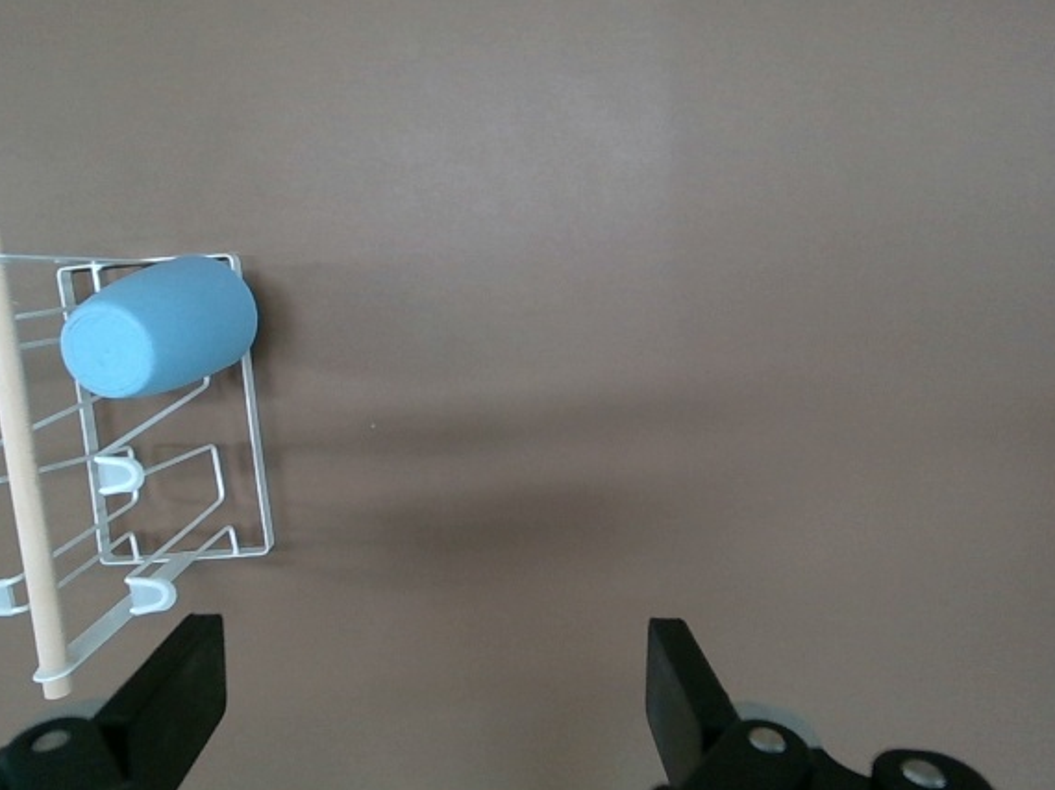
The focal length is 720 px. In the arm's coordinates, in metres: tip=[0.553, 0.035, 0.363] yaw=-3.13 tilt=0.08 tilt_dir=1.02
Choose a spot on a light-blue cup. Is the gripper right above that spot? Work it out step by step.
Light-blue cup: at (169, 324)
Where the gripper would land: (494, 363)
Gap right in the picture: about -0.175 m
Gap up in the picture: about 0.047 m
Picture right, in the arm's axes = (cos(yaw), sin(yaw)) = (cos(-3.13), sin(-3.13)) = (-1.000, -0.012)
Picture up, in the arm's axes = (-sin(yaw), cos(yaw)) = (0.012, -1.000)
Move = gap right * picture right + gap up * picture up = -0.175 * (-1.000, -0.012) + 0.047 * (0.012, -1.000) = (0.176, -0.045) m
Target = tip + move = (0.553, 0.035) + (0.176, -0.045) = (0.729, -0.010) m
Length of the move = sqrt(0.176^2 + (-0.045)^2) = 0.182 m
Lined up (within 0.02 m)? 0.182 >= 0.02, so no
